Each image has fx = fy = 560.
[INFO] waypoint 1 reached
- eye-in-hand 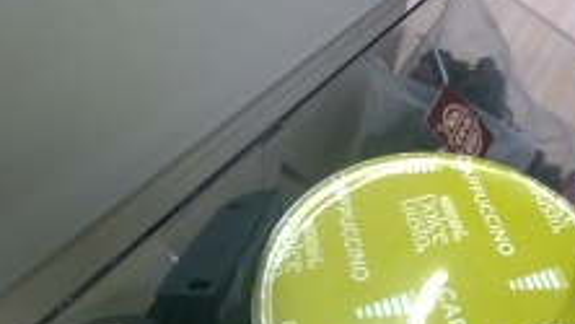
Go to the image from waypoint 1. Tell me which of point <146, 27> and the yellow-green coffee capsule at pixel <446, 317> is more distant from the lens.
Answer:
point <146, 27>
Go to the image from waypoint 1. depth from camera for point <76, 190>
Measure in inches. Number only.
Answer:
3.8
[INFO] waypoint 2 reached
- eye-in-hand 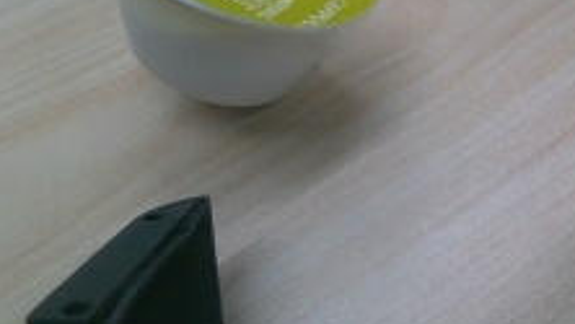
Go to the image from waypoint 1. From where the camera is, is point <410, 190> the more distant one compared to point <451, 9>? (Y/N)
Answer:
N
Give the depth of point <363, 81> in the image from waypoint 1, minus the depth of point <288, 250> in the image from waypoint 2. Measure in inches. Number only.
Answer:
1.8
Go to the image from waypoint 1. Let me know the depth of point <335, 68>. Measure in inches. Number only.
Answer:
6.1
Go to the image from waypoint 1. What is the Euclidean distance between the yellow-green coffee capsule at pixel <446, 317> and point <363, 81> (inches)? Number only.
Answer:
3.8
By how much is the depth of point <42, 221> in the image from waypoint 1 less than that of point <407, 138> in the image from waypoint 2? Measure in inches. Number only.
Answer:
1.1
